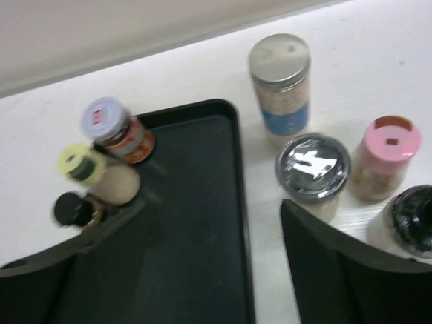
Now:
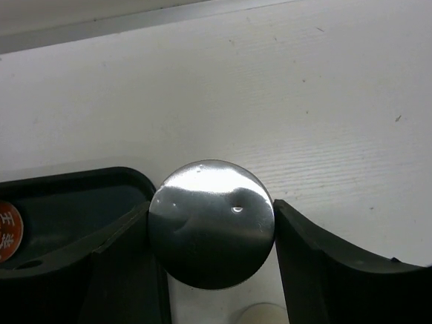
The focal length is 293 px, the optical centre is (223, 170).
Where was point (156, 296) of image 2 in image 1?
[233, 179]
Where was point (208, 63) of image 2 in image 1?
hidden
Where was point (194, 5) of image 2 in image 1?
[261, 18]
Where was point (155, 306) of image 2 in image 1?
[232, 185]
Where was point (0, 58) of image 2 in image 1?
[147, 59]
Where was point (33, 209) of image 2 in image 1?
[159, 134]
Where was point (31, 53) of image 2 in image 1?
[164, 54]
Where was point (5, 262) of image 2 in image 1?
[140, 164]
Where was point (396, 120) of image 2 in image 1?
[400, 63]
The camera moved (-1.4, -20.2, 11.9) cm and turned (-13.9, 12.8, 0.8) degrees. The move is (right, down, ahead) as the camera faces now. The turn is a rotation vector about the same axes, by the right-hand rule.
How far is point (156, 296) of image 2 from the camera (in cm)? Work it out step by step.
Same point in image 1: (233, 179)
Lens distortion: small
Corrected for the turn = (233, 179) rotated by (13.9, -12.8, -0.8) degrees = (166, 107)
Parallax in y = 107 − 296 = -189 px
Pixels from centre = 107 − 170 = -63 px
Depth = (focal length × move down − pixels from centre × move ahead) / parallax = (293 × (-20.2) − (-63) × 11.9) / (-189) = (-5918.6 − (-749.7)) / (-189) = -5168.9 / (-189) = 27.3 cm
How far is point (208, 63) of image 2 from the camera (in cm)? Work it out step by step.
Same point in image 1: hidden, so can't triangulate
Depth by eye ≈ 29.8 cm
